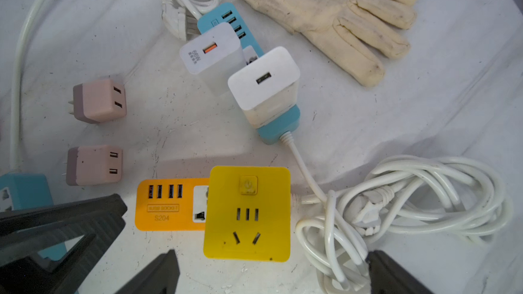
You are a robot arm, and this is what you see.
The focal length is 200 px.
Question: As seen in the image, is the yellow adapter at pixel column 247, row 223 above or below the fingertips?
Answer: above

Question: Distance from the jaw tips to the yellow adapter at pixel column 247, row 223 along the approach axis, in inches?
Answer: 1.6 in

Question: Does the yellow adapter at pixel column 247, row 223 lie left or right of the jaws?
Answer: left

